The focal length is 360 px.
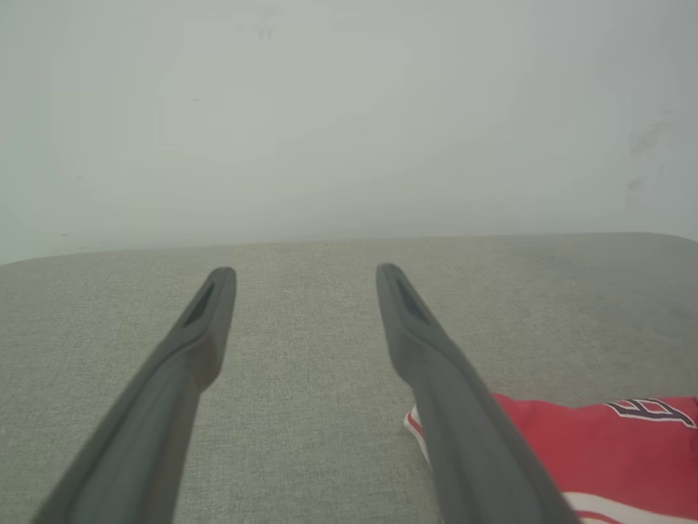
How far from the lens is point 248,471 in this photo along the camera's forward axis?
0.748 feet

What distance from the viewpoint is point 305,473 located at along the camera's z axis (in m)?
0.231

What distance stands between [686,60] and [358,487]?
878 mm

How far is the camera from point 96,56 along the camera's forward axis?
0.473m

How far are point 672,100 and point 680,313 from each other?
51.3cm

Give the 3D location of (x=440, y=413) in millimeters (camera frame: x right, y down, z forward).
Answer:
(17, 27, 67)

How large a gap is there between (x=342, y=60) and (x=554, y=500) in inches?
23.47

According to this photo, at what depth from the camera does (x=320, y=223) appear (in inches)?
26.87

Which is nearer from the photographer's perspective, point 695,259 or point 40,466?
point 40,466

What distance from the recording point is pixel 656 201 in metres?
0.795

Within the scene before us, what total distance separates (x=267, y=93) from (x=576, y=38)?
0.511 meters

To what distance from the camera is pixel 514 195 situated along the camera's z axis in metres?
0.726

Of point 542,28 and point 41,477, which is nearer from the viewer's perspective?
point 41,477

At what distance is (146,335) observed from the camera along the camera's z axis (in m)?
0.316

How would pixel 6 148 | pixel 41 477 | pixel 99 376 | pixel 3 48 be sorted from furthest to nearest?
pixel 6 148, pixel 3 48, pixel 99 376, pixel 41 477

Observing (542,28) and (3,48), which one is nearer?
(3,48)

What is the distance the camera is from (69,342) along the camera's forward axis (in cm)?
30.5

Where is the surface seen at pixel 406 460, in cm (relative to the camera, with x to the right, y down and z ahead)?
(3.9, 13.2, 24.5)

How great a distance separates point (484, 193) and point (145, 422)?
73.5 cm

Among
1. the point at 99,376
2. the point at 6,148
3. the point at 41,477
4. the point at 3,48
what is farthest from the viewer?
the point at 6,148

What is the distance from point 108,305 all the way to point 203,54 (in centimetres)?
38.3

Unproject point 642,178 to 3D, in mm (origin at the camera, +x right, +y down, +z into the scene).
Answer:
(607, -173, 756)

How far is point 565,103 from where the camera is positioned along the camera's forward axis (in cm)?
63.9
